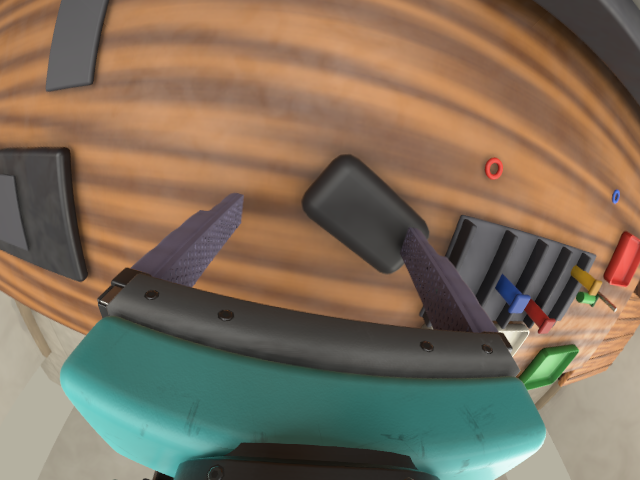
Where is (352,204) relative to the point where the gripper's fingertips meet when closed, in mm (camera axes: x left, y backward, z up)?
(-20, 11, 14)

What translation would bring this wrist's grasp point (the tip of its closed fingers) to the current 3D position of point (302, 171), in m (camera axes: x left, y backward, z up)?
(0.017, -0.006, 0.043)

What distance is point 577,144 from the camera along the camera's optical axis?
196 millimetres

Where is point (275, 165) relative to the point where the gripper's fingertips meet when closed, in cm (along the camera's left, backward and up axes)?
(3.9, -0.3, 4.7)

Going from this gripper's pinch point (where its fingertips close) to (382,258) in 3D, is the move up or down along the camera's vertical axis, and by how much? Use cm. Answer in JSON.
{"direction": "down", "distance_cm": 2.7}

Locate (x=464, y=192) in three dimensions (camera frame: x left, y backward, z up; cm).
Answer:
(-13.1, -22.3, 4.3)

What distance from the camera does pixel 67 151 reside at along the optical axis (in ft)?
0.598

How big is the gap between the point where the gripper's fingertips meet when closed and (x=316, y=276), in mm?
67

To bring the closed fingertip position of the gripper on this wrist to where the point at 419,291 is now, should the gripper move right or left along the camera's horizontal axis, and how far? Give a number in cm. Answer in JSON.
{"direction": "right", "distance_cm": 5.9}

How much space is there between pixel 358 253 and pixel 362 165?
0.231ft

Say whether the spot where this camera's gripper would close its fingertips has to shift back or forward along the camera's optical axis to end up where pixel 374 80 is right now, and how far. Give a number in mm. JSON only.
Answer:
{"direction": "back", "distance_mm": 25}

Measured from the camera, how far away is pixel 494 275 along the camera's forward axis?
239 mm

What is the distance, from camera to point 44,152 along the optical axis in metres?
0.169

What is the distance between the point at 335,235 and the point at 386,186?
5.4 centimetres

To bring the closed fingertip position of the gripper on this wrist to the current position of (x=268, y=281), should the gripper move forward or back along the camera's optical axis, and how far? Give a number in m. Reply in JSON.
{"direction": "forward", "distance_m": 0.050}

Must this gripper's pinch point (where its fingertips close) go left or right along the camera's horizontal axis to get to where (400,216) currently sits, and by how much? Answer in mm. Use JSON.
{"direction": "right", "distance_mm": 58}

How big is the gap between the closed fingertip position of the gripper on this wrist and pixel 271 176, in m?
0.058

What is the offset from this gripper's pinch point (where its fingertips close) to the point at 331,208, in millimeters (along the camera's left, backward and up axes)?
(-5, 10, 11)

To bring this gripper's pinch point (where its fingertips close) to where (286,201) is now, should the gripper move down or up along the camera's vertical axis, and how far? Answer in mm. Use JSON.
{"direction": "up", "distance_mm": 20}

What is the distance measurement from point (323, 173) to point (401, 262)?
9.7 centimetres
